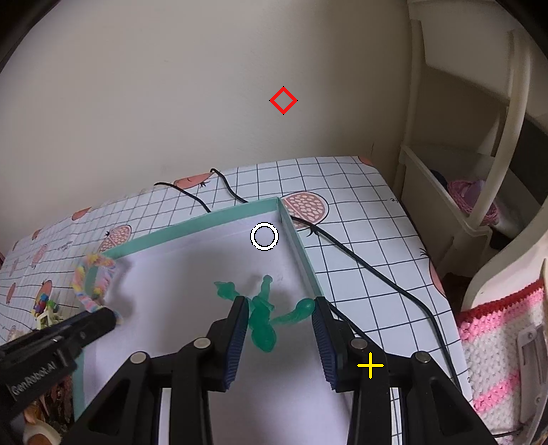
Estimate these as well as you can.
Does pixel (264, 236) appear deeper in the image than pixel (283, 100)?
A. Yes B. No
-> B
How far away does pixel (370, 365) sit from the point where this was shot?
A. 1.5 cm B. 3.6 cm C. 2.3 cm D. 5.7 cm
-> D
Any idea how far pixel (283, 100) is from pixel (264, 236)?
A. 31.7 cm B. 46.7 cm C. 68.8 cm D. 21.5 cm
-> D
